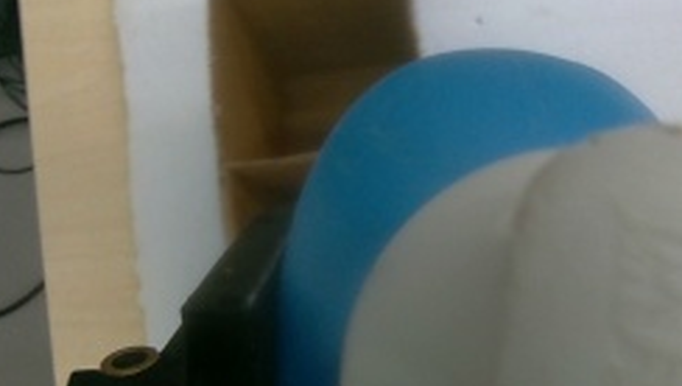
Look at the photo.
Question: I'm trying to tell which is farther from the camera, the spot at pixel column 677, row 62 or the spot at pixel column 96, row 90.
Answer: The spot at pixel column 96, row 90

Question: I'm trying to tell which is farther from the camera, the spot at pixel column 202, row 132 or the spot at pixel column 32, row 323.
Answer: The spot at pixel column 32, row 323

Question: I'm trying to tell which is farther from the camera, the spot at pixel column 205, row 370 or the spot at pixel column 132, row 155.
Answer: The spot at pixel column 132, row 155

Question: how far away is the spot at pixel column 306, row 113 from the camera in this shot
Answer: Roughly 456 millimeters

Question: Distance, the spot at pixel column 202, row 132 to the spot at pixel column 32, row 323?
Answer: Roughly 913 millimeters

